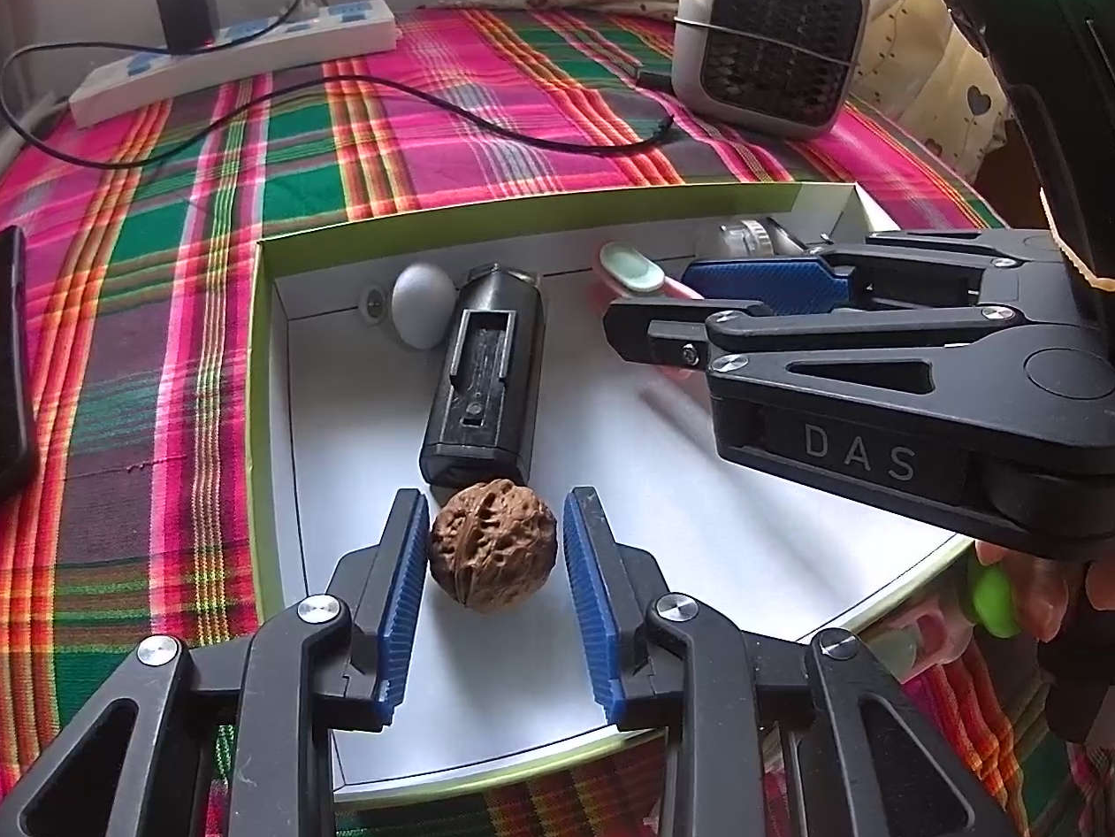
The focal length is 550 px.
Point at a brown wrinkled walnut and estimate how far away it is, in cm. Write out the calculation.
Pixel: (492, 543)
Endpoints: (440, 586), (545, 503)
Apparent size = √((545 - 440)² + (586 - 503)²) = 134 px
Real size ≈ 2.8 cm
Distance from the camera = focal length × real size / apparent size = 550 × 2.8 / 134 = 11.5 cm
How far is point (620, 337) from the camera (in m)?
0.153
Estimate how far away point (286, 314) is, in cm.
16.7
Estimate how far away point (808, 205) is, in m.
0.195
